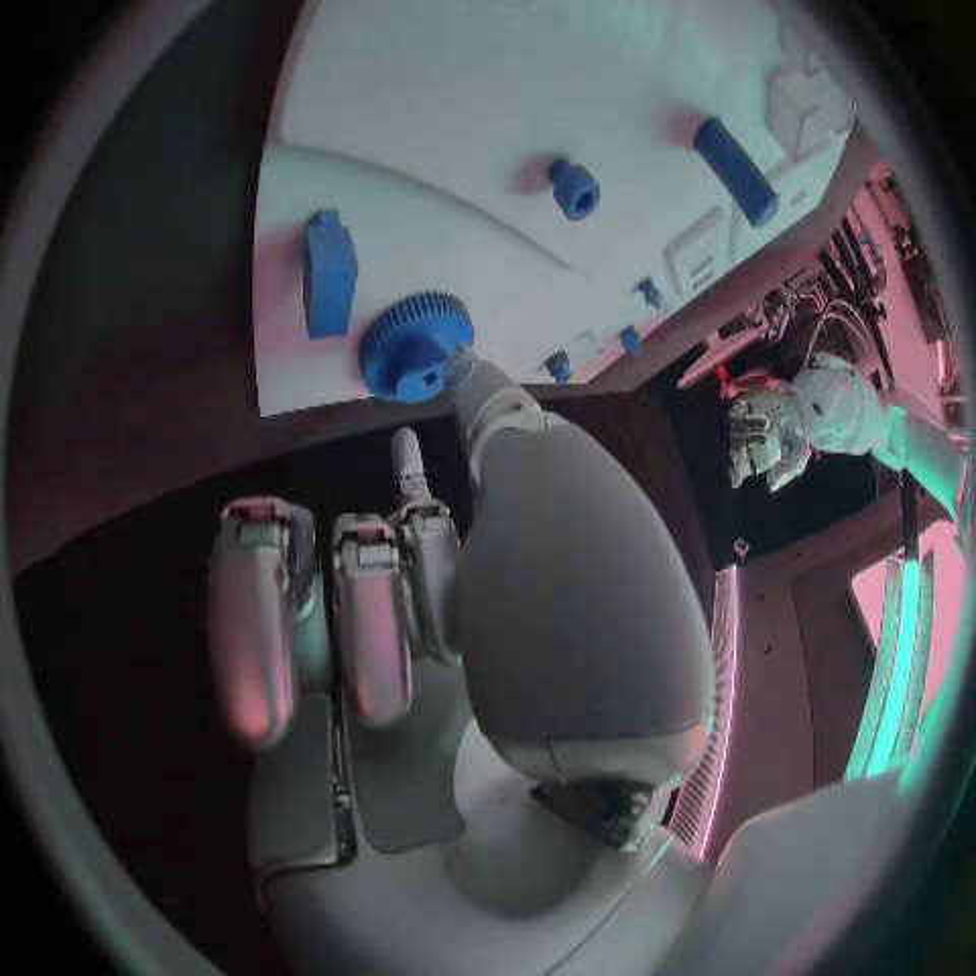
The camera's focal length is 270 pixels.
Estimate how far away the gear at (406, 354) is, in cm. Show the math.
Physical size ≈ 5.2 cm
Endpoints: (379, 398), (446, 294)
Apparent size = √((446 - 379)² + (398 - 294)²) = 124 px
Distance = focal length × physical size / apparent size = 270 × 5.2 / 124 = 11.3 cm
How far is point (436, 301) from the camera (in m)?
0.108
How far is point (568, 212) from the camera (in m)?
0.064
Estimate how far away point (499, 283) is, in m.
0.122
